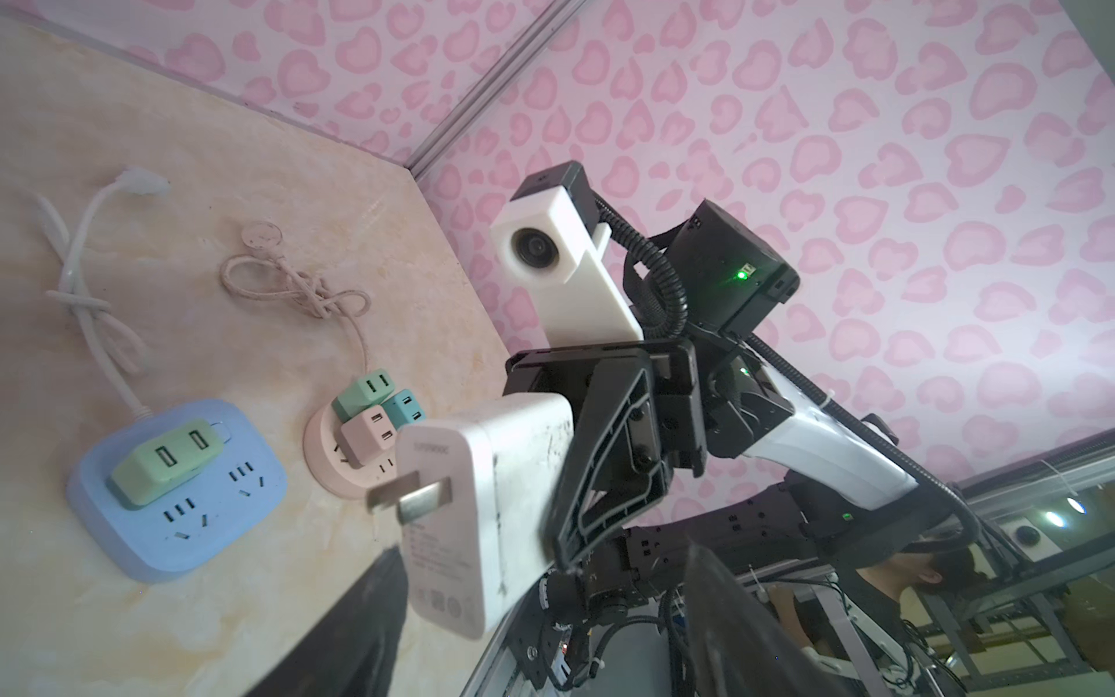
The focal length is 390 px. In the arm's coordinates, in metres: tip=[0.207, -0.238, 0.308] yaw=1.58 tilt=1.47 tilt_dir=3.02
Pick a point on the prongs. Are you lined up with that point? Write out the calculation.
Prongs: pixel (410, 498)
Going straight down, the gripper lands at: (472, 603)
Offset right in the image ≈ -0.028 m
Offset up in the image ≈ 0.013 m
Image right, in the arm's axes = (cos(yaw), sin(yaw)) = (cos(1.58), sin(1.58)) = (-0.009, 1.000)
Image up, in the arm's axes = (-sin(yaw), cos(yaw)) = (-1.000, -0.009)
Move = offset right × image right + offset up × image up = -0.028 × (-0.009, 1.000) + 0.013 × (-1.000, -0.009) = (-0.013, -0.028) m
New position = tip + move = (0.207, -0.238) + (-0.013, -0.028) = (0.194, -0.266) m
Distance to move = √((-0.013)² + (-0.028)²) = 0.031 m
Lined up (within 0.02 m)? 0.031 ≥ 0.02, so no
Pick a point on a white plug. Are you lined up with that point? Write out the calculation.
White plug: pixel (477, 513)
Going straight down, the gripper lands at: (472, 603)
Offset right in the image ≈ -0.013 m
Offset up in the image ≈ 0.012 m
Image right, in the arm's axes = (cos(yaw), sin(yaw)) = (cos(1.58), sin(1.58)) = (-0.009, 1.000)
Image up, in the arm's axes = (-sin(yaw), cos(yaw)) = (-1.000, -0.009)
Move = offset right × image right + offset up × image up = -0.013 × (-0.009, 1.000) + 0.012 × (-1.000, -0.009) = (-0.012, -0.013) m
New position = tip + move = (0.207, -0.238) + (-0.012, -0.013) = (0.195, -0.251) m
Distance to move = √((-0.012)² + (-0.013)²) = 0.018 m
Lined up (within 0.02 m)? 0.018 < 0.02, so yes
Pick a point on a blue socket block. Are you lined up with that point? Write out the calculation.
Blue socket block: pixel (199, 543)
Going straight down, the gripper lands at: (472, 603)
Offset right in the image ≈ -0.024 m
Offset up in the image ≈ 0.094 m
Image right, in the arm's axes = (cos(yaw), sin(yaw)) = (cos(1.58), sin(1.58)) = (-0.009, 1.000)
Image up, in the arm's axes = (-sin(yaw), cos(yaw)) = (-1.000, -0.009)
Move = offset right × image right + offset up × image up = -0.024 × (-0.009, 1.000) + 0.094 × (-1.000, -0.009) = (-0.094, -0.025) m
New position = tip + move = (0.207, -0.238) + (-0.094, -0.025) = (0.113, -0.263) m
Distance to move = √((-0.094)² + (-0.025)²) = 0.097 m
Lined up (within 0.02 m)? 0.097 ≥ 0.02, so no
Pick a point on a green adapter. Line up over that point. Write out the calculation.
Green adapter: pixel (163, 462)
Going straight down, the gripper lands at: (472, 603)
Offset right in the image ≈ -0.071 m
Offset up in the image ≈ 0.104 m
Image right, in the arm's axes = (cos(yaw), sin(yaw)) = (cos(1.58), sin(1.58)) = (-0.009, 1.000)
Image up, in the arm's axes = (-sin(yaw), cos(yaw)) = (-1.000, -0.009)
Move = offset right × image right + offset up × image up = -0.071 × (-0.009, 1.000) + 0.104 × (-1.000, -0.009) = (-0.103, -0.072) m
New position = tip + move = (0.207, -0.238) + (-0.103, -0.072) = (0.104, -0.310) m
Distance to move = √((-0.103)² + (-0.072)²) = 0.126 m
Already lined up (within 0.02 m)? 0.126 ≥ 0.02, so no
